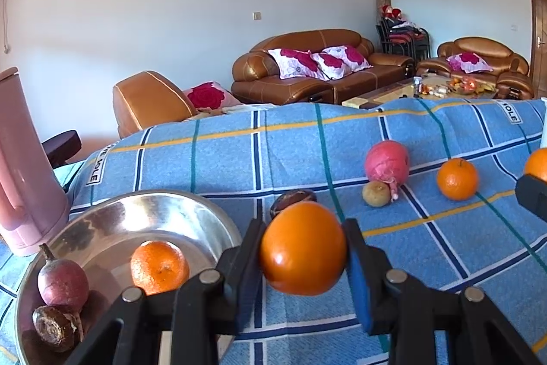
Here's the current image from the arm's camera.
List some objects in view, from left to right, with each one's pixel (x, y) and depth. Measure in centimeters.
1. brown leather sofa: [143, 100], 105.6 cm
2. brown leather sofa: [255, 73], 233.5 cm
3. white floral pillow: [291, 63], 227.9 cm
4. white floral pillow: [333, 67], 245.4 cm
5. white floral pillow: [350, 56], 277.1 cm
6. small brown potato: [375, 193], 24.5 cm
7. pink radish: [387, 161], 25.2 cm
8. white floral pillow: [468, 62], 260.3 cm
9. brown leather sofa: [510, 73], 238.4 cm

